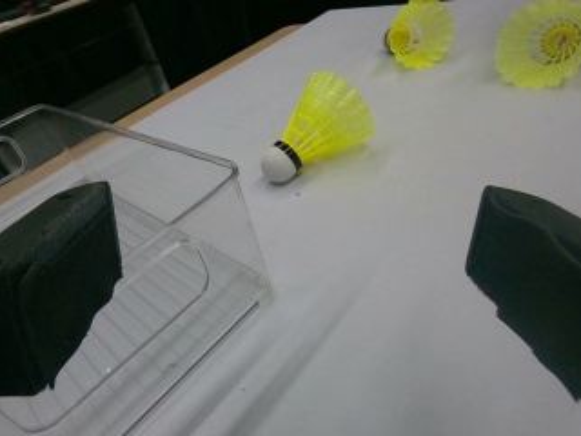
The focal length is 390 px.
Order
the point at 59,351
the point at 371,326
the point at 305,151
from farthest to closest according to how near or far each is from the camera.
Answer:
the point at 305,151 → the point at 371,326 → the point at 59,351

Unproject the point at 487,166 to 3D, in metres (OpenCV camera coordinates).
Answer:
(0.127, -0.034, 0.263)

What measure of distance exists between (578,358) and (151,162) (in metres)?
0.21

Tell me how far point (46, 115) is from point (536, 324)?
35.7cm

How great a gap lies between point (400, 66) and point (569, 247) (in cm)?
40.0

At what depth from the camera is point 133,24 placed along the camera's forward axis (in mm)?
1714

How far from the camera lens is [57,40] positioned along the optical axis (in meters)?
1.56

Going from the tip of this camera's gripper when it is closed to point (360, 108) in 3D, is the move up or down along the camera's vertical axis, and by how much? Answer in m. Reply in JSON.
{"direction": "up", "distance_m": 0.084}

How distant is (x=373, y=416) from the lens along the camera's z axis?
0.15 metres

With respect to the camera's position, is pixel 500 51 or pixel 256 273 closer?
pixel 256 273

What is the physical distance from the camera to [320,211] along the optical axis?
25.9 cm

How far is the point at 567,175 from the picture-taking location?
0.795 feet

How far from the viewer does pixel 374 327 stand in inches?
7.28

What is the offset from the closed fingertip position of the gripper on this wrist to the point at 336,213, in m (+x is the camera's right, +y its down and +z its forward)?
(0.026, -0.009, 0.142)

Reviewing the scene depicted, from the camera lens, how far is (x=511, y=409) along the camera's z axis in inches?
5.84

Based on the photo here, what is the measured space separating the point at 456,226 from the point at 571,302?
162 mm

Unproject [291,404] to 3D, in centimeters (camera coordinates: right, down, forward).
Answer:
(0.0, 7.7, 16.4)

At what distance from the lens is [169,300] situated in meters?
0.21

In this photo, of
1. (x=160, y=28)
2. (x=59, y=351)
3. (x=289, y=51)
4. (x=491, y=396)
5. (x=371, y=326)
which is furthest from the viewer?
(x=160, y=28)

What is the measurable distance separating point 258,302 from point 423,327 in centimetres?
8.2

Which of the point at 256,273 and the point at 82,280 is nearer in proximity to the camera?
the point at 82,280

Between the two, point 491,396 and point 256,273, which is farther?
point 256,273

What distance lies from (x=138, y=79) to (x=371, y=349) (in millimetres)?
1970

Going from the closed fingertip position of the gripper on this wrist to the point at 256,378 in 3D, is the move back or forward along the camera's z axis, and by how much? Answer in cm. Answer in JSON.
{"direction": "forward", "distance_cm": 6.2}

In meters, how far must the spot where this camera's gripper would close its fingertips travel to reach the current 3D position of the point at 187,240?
0.06

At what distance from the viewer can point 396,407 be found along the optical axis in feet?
0.51

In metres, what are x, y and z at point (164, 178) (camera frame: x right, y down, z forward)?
(-0.074, -0.023, 0.225)
